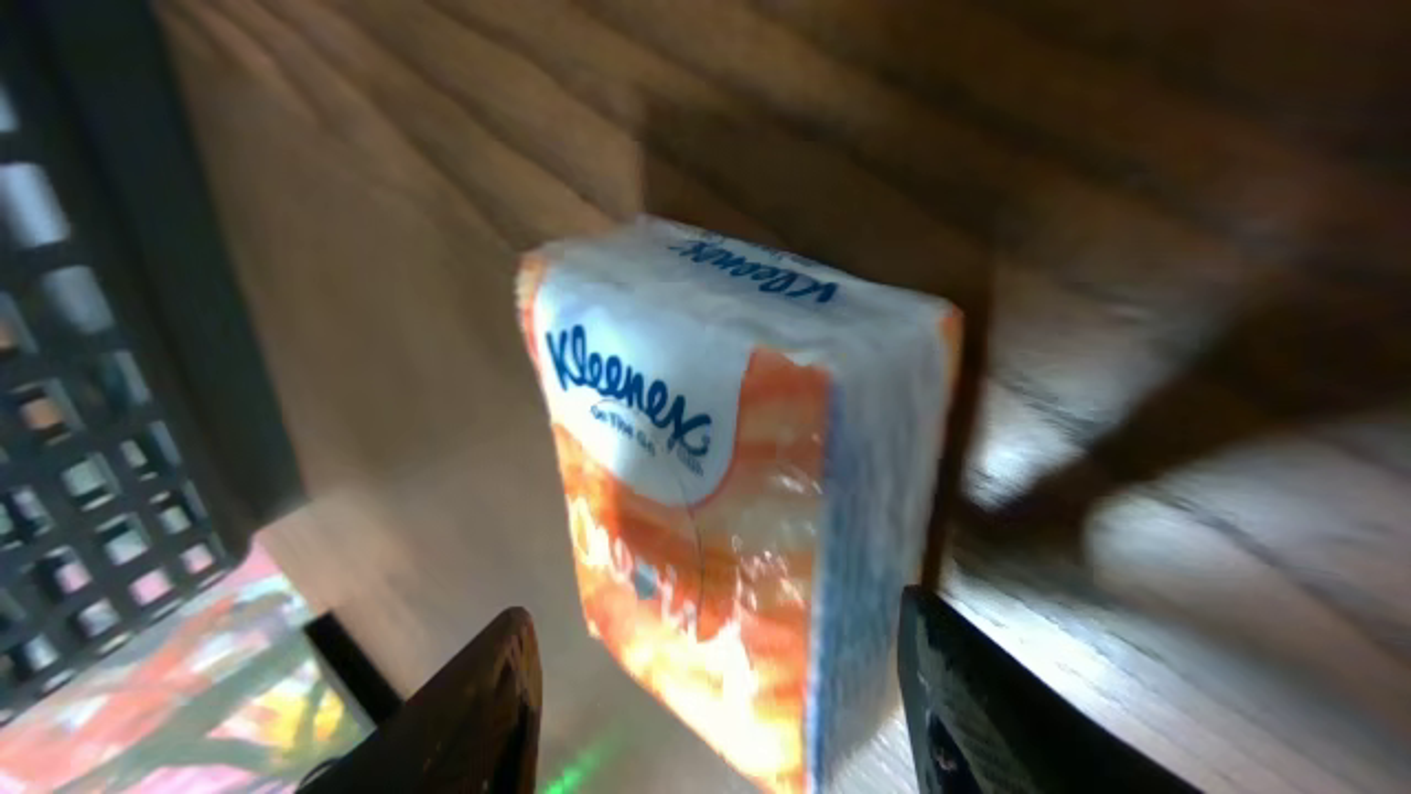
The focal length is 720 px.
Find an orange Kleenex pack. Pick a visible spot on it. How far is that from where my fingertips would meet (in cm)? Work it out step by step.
Where the fingertips would meet: at (697, 656), depth ≈ 9.5 cm
Orange Kleenex pack: at (746, 373), depth ≈ 7.1 cm
Ahead = object depth - fingertip depth = 7.1 - 9.5 = -2.4 cm
Right of the fingertips ≈ 0.5 cm
Down from the fingertips ≈ -3.7 cm
Distance = sqrt(ahead^2 + right^2 + down^2) = sqrt((-2.4)^2 + 0.5^2 + (-3.7)^2) = 4.4 cm
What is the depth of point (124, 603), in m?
0.315
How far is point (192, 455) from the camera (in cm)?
30.9
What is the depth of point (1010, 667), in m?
0.070
